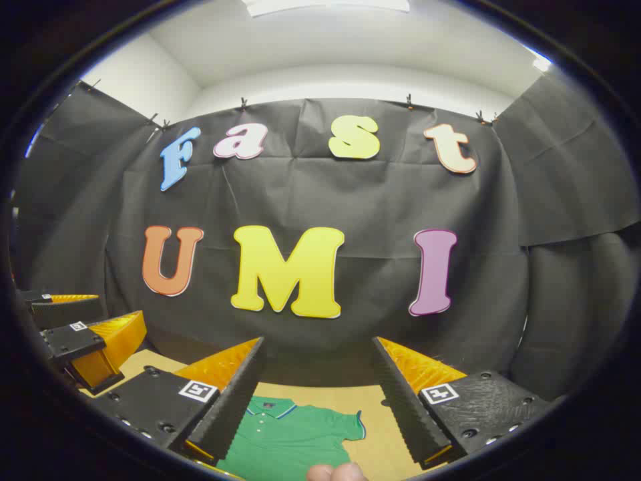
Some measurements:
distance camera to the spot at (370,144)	77.6 cm
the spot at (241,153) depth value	76.3 cm
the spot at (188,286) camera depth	61.9 cm
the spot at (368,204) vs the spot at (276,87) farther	the spot at (276,87)
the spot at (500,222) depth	61.0 cm
